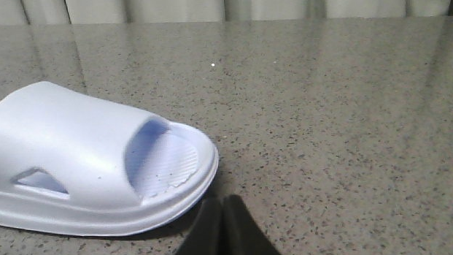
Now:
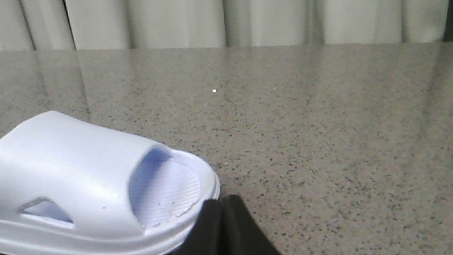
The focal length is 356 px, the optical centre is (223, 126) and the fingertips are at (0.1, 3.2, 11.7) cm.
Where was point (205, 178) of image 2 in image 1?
[204, 151]
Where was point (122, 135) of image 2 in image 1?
[117, 106]
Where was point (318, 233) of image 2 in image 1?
[318, 204]
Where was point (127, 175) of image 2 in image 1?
[123, 146]
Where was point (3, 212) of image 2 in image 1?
out of view
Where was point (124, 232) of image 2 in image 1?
[121, 203]
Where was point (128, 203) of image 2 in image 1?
[125, 174]
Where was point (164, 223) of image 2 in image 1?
[162, 194]
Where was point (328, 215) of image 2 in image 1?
[329, 187]
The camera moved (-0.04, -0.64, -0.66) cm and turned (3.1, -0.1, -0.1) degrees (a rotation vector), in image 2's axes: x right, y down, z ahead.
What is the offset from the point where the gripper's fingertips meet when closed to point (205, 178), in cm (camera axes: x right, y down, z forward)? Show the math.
Match in image 1: (204, 151)
Lens distortion: small
Without the rotation = (204, 151) rotated by (-3.1, 0.1, 0.1) degrees = (204, 170)
Shift in y = 170 − 178 = -8 px, too small to triangulate
Depth ≈ 22.4 cm
Right of the camera = (x − centre x) × depth ÷ focal length = (205 − 223) × 22.4 ÷ 356 = -1.1 cm
Down from the camera = (y − centre y) × depth ÷ focal length = (178 − 126) × 22.4 ÷ 356 = 3.3 cm
Offset = (right, down, depth) − fingertips = (-1.1, 3.3, 22.4) − (0.1, 3.2, 11.7) = (-1.2, 0.1, 10.7) cm
Would closing now pinch that exact spot? no
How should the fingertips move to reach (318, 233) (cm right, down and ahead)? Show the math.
Match in image 1: (318, 204)
Lens distortion: small
Without the rotation = (318, 204) rotated by (-3.1, 0.1, 0.1) degrees = (320, 225)
Shift in y = 225 − 233 = -8 px, too small to triangulate
Depth ≈ 21.4 cm
Right of the camera = (x − centre x) × depth ÷ focal length = (318 − 223) × 21.4 ÷ 356 = 5.7 cm
Down from the camera = (y − centre y) × depth ÷ focal length = (233 − 126) × 21.4 ÷ 356 = 6.4 cm
Offset = (right, down, depth) − fingertips = (5.7, 6.4, 21.4) − (0.1, 3.2, 11.7) = (5.6, 3.2, 9.7) cm
Would closing now pinch that exact spot? no
